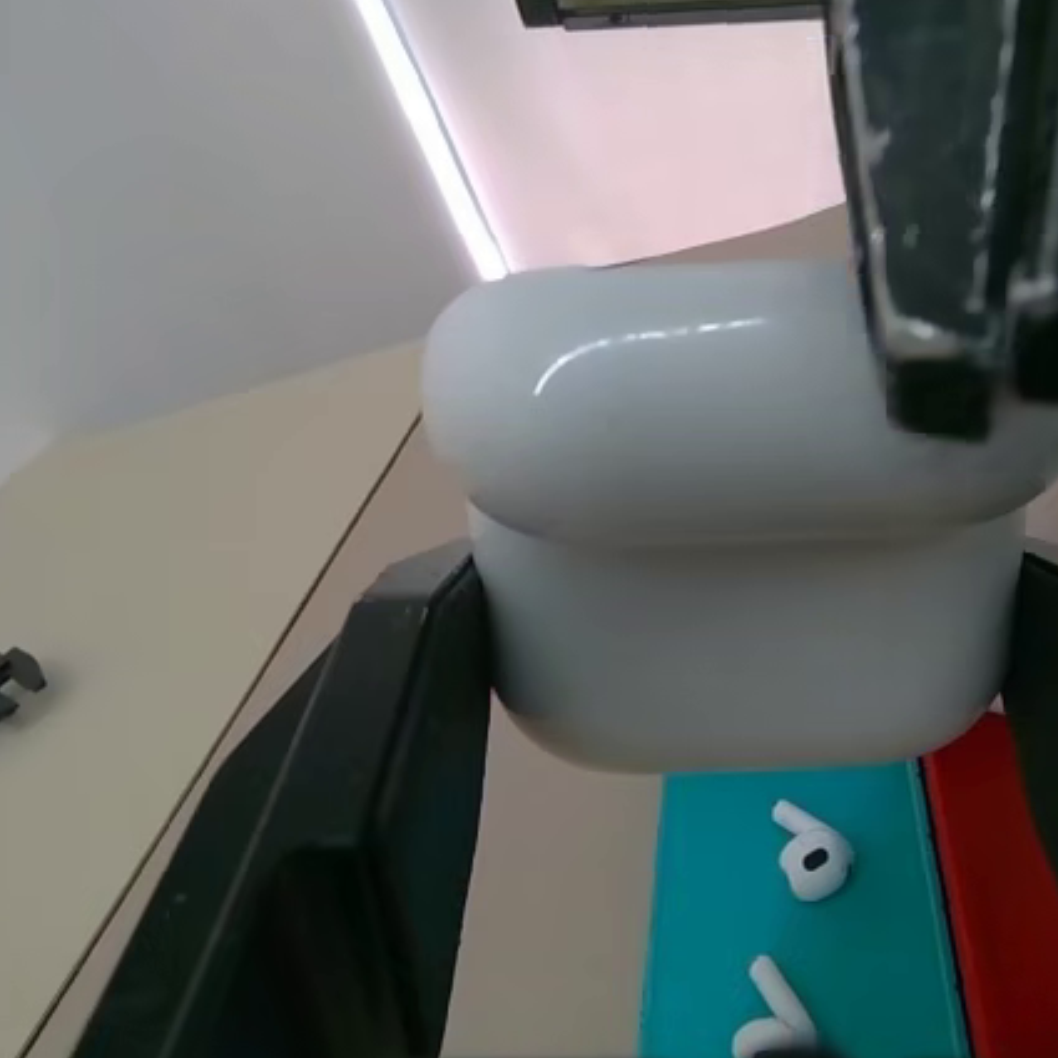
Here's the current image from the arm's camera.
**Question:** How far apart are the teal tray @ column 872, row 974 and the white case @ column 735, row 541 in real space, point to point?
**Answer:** 0.161 meters

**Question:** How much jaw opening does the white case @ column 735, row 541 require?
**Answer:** 0.046 meters

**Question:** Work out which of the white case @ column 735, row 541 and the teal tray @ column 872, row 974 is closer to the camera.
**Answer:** the white case

